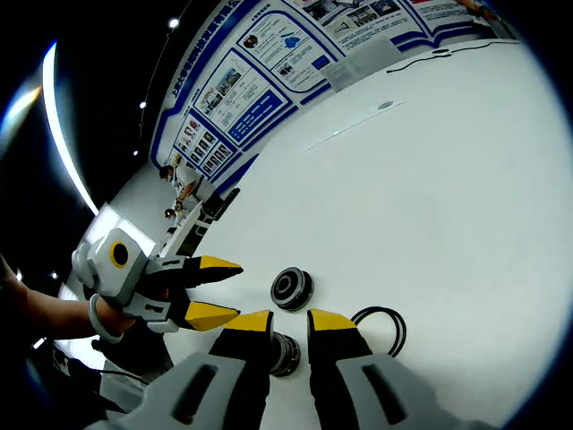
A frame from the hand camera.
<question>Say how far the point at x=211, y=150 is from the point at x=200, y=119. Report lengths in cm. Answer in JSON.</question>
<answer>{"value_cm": 60.1}</answer>
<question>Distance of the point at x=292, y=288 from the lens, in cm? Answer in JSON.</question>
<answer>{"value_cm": 16.7}</answer>
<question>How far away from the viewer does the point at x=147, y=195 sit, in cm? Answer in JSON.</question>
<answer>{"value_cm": 355.1}</answer>
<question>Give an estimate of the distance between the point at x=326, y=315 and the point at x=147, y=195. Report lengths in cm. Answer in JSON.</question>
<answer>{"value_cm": 490.7}</answer>
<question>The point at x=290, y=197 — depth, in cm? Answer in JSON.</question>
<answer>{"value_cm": 34.4}</answer>
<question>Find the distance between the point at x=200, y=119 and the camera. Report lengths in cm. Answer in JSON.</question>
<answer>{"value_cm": 239.6}</answer>
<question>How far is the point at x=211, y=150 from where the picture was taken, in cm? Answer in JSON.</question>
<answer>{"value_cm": 287.4}</answer>
